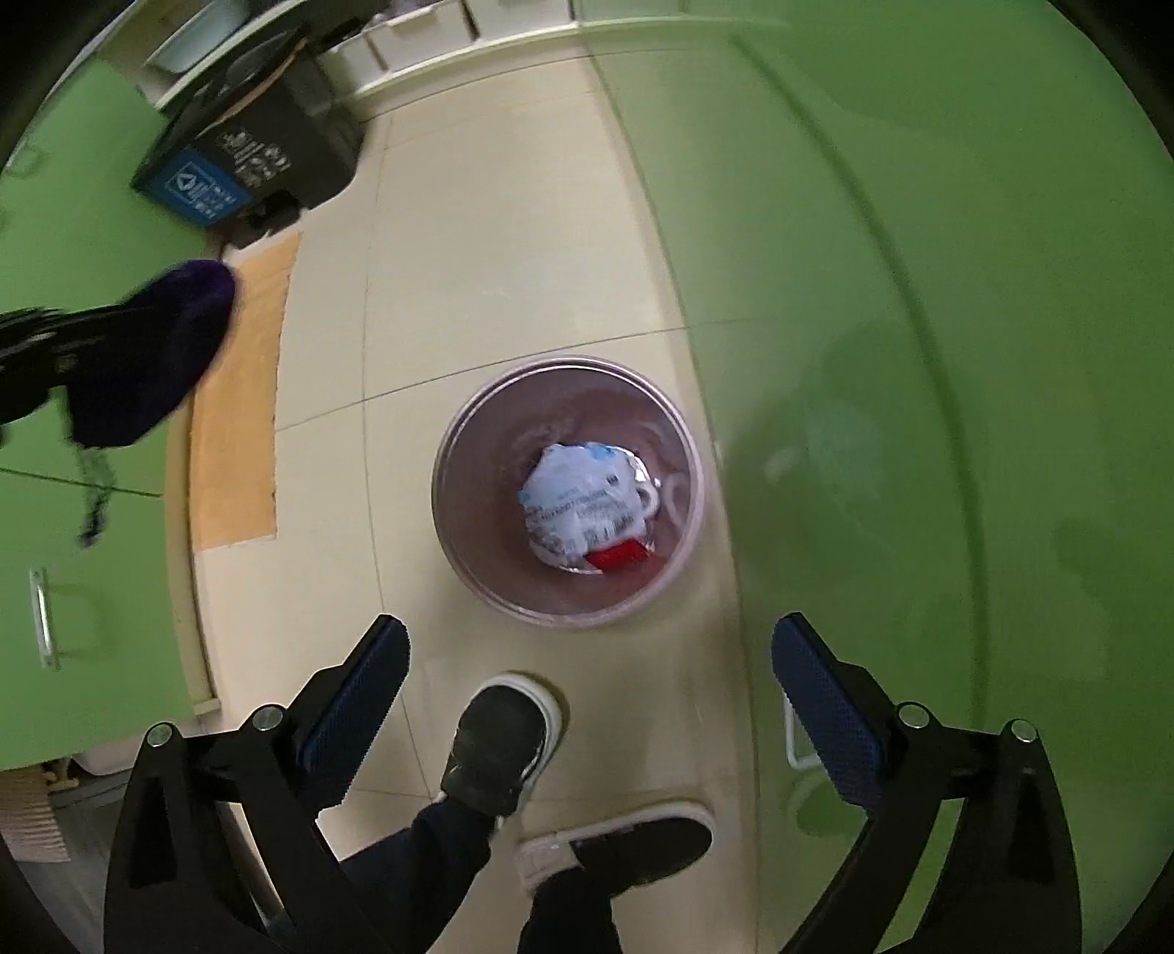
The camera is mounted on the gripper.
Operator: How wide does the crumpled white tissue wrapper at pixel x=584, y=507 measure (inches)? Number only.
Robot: 4.7
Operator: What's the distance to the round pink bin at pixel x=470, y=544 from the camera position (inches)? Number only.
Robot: 14.6
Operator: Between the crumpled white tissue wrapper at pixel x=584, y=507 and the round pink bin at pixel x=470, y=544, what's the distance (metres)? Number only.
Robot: 0.131
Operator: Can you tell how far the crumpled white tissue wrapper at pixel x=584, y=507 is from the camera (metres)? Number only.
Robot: 0.457
